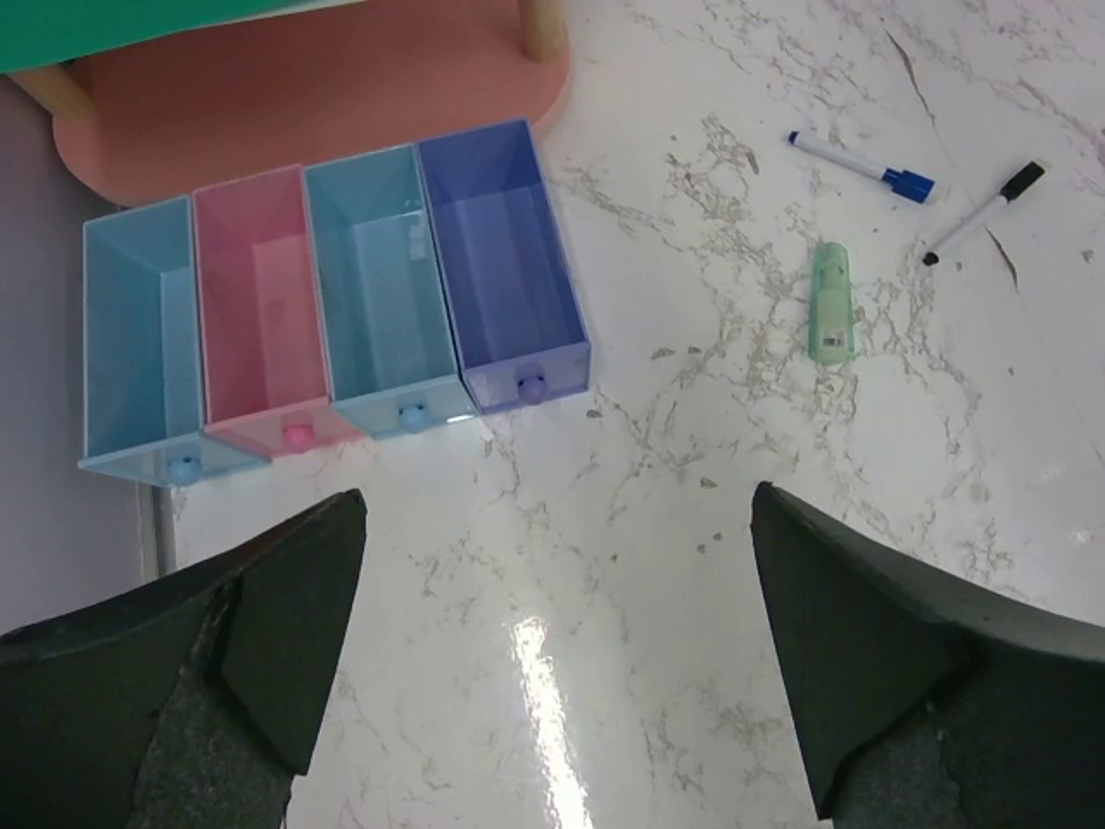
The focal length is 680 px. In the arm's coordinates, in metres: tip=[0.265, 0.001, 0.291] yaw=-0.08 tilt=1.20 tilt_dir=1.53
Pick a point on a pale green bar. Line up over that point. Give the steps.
Pale green bar: pixel (833, 303)
Where the gripper would land: (604, 588)
Offset right in the image ≈ 0.154 m
Offset up in the image ≈ 0.178 m
Image right, in the arm's axes = (cos(yaw), sin(yaw)) = (cos(-0.08), sin(-0.08)) = (0.997, -0.080)
Image up, in the arm's axes = (-sin(yaw), cos(yaw)) = (0.080, 0.997)
Move = offset right × image right + offset up × image up = 0.154 × (0.997, -0.080) + 0.178 × (0.080, 0.997) = (0.168, 0.165) m
Goal = tip + move = (0.265, 0.001) + (0.168, 0.165) = (0.433, 0.166) m
Length of the move = √(0.168² + 0.165²) = 0.235 m
Lined up already (within 0.02 m)? 0.235 ≥ 0.02, so no
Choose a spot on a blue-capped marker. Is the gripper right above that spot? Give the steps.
Blue-capped marker: pixel (860, 166)
Where the gripper would land: (604, 588)
Offset right in the image ≈ 0.189 m
Offset up in the image ≈ 0.286 m
Image right, in the arm's axes = (cos(yaw), sin(yaw)) = (cos(-0.08), sin(-0.08)) = (0.997, -0.080)
Image up, in the arm's axes = (-sin(yaw), cos(yaw)) = (0.080, 0.997)
Move = offset right × image right + offset up × image up = 0.189 × (0.997, -0.080) + 0.286 × (0.080, 0.997) = (0.211, 0.270) m
Goal = tip + move = (0.265, 0.001) + (0.211, 0.270) = (0.476, 0.271) m
Length of the move = √(0.211² + 0.270²) = 0.343 m
Lined up (within 0.02 m)? 0.343 ≥ 0.02, so no
